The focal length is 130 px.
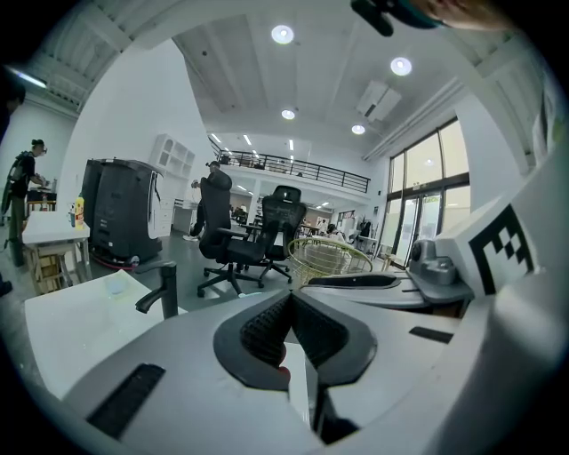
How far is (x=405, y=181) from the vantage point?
3.599 m

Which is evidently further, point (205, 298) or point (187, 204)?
point (187, 204)

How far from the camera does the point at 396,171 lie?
4215 mm

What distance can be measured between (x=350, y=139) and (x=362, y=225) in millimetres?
3788

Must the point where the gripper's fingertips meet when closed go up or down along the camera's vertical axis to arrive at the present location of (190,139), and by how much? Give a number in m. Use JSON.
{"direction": "up", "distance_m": 1.978}

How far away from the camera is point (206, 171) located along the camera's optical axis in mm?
3272

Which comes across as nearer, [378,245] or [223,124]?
[378,245]

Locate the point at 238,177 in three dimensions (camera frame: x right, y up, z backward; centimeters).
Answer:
(-204.7, 209.0, -536.8)

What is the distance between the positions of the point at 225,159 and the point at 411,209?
304.84 inches

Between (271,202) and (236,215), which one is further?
(236,215)

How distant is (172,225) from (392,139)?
7.198 metres

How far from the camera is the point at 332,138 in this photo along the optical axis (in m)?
5.151

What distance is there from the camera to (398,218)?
12.511 feet

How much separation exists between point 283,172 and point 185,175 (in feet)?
13.380

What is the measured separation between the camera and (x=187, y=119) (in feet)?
6.466

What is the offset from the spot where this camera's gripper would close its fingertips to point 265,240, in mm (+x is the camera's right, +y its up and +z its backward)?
(-240, -104, -1338)

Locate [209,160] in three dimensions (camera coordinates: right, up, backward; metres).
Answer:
(-2.189, 1.866, -3.277)

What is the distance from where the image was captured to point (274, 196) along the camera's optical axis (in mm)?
1373

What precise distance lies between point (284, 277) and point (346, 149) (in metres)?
6.341

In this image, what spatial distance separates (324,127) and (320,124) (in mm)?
197

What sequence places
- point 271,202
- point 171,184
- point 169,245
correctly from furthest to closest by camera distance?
point 171,184 > point 169,245 > point 271,202

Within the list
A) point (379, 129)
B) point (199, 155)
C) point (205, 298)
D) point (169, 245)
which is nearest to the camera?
point (205, 298)

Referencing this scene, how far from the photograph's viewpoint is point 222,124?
5.311 m

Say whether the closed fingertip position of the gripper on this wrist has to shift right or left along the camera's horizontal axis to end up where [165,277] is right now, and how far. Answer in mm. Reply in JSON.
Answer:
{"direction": "left", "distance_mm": 258}

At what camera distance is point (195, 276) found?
1201 millimetres

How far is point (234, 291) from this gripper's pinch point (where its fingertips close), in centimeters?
131.7

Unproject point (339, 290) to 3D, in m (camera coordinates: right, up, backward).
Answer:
(0.047, -0.058, -0.109)
